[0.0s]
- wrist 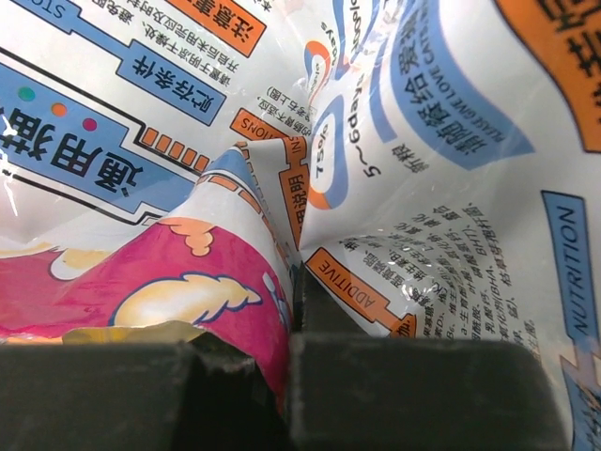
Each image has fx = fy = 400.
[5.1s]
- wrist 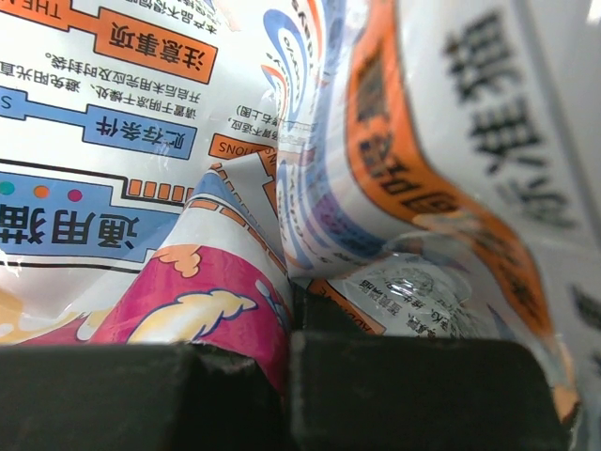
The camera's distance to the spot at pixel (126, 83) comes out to 5.6 inches.
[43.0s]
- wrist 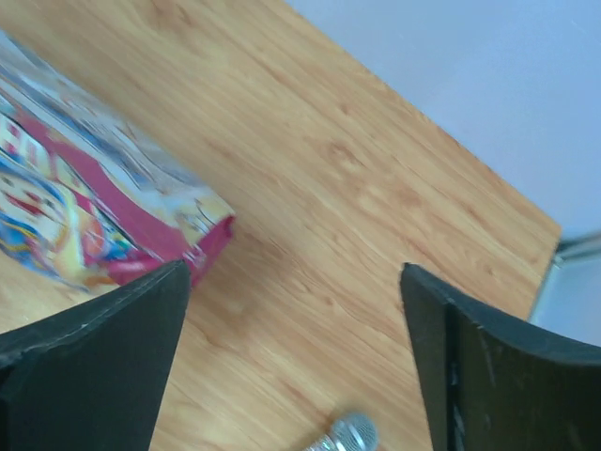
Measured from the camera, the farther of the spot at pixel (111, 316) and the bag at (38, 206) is the bag at (38, 206).
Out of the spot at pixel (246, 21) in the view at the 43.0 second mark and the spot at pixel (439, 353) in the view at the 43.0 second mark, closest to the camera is the spot at pixel (439, 353) in the view at the 43.0 second mark.
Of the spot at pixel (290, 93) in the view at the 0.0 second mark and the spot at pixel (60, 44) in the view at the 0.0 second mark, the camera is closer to the spot at pixel (60, 44) in the view at the 0.0 second mark.
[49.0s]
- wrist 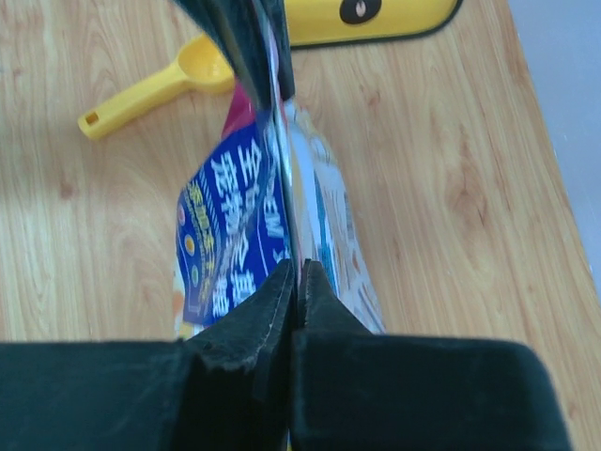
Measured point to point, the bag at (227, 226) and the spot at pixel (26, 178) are 11.5 inches apart.
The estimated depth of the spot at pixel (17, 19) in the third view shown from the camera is 19.6 inches.
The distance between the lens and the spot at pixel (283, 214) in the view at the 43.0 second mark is 20.5 inches.
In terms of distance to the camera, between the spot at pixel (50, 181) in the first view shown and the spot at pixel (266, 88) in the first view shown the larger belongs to the spot at pixel (266, 88) in the first view shown.
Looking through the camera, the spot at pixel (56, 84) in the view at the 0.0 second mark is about 5.3 inches away.
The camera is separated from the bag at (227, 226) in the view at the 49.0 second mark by 8.4 inches.
